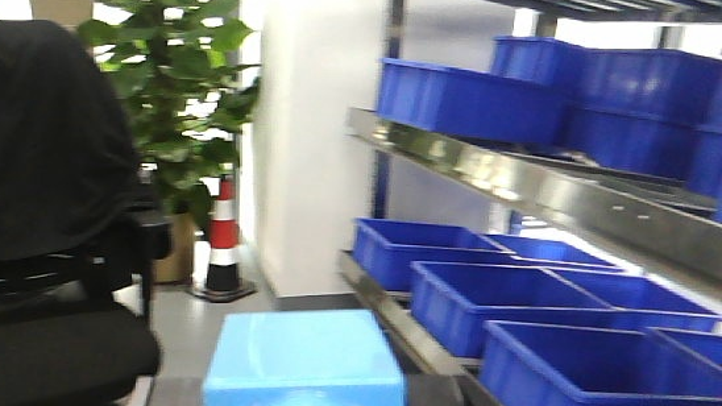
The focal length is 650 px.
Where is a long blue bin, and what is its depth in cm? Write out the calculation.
Pixel: (456, 298)
Endpoints: (411, 308), (608, 316)
Apparent size = sqrt((608 - 411)^2 + (316 - 308)^2) = 197 px
Actual size: about 52.3 cm
Depth = focal length * actual size / apparent size = 650 * 52.3 / 197 = 172.6 cm
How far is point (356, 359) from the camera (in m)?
0.103
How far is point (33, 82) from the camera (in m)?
1.619
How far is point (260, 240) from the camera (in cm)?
289.5
